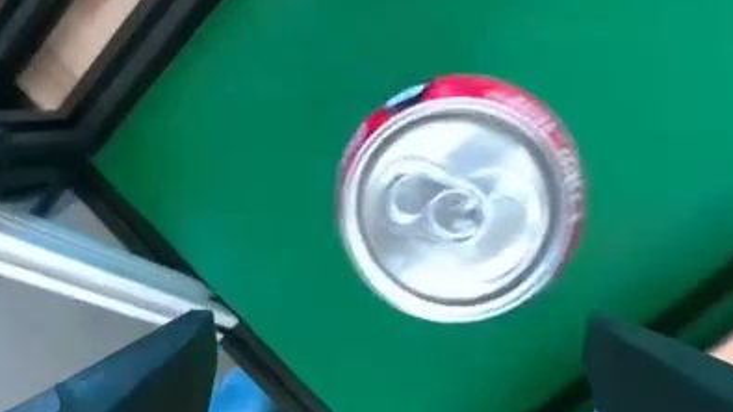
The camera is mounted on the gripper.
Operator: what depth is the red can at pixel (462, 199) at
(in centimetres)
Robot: 14.5 centimetres
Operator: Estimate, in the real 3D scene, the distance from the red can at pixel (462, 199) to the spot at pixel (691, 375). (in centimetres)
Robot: 7.2 centimetres
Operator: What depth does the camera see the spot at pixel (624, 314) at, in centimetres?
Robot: 26.3 centimetres
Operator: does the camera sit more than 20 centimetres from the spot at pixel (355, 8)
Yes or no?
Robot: Yes
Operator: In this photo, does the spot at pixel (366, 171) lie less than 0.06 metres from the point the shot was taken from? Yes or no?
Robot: No
